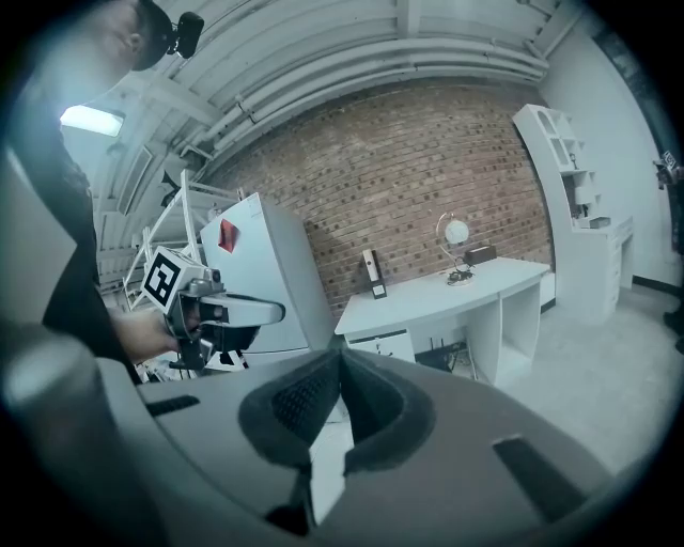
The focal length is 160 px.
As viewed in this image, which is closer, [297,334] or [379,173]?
[297,334]

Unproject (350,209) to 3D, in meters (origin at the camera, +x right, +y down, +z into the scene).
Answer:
(0.060, -0.493, 1.224)

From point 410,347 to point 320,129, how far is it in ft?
5.787

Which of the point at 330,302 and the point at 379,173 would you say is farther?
the point at 330,302

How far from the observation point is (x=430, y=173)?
1.051 meters

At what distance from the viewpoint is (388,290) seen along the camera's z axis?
1165 millimetres

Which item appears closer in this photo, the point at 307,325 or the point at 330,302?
the point at 307,325

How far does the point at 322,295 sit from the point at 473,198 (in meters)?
1.459

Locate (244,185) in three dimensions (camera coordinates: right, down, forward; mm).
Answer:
(-987, -877, 1364)

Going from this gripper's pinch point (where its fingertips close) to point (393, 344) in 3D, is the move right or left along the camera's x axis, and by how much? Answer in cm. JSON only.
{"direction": "right", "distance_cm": 25.8}

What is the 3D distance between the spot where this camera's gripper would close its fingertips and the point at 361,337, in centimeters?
70.3

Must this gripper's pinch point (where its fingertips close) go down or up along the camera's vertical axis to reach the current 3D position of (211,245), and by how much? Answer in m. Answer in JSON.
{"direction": "up", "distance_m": 0.216}

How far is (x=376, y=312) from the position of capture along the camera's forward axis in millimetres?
847

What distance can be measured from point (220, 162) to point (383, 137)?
1759mm

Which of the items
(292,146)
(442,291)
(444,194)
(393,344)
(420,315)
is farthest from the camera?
(292,146)

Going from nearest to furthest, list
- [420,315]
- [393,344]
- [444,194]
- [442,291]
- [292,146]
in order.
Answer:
[420,315] → [393,344] → [442,291] → [444,194] → [292,146]

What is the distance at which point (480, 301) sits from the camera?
1.937 feet

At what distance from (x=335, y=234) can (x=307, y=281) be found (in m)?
0.466

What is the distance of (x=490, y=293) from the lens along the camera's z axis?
0.579m

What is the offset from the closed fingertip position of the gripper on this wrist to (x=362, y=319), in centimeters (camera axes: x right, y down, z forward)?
(11.3, 19.4, 70.5)

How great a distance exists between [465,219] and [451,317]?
0.792 meters

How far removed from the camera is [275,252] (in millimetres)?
752

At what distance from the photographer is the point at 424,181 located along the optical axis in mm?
1072

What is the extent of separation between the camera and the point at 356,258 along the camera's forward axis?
1279 mm

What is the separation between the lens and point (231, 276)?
807 millimetres

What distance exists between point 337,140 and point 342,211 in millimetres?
630

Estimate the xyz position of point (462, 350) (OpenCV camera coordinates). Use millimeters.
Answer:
(1031, 678, 1121)
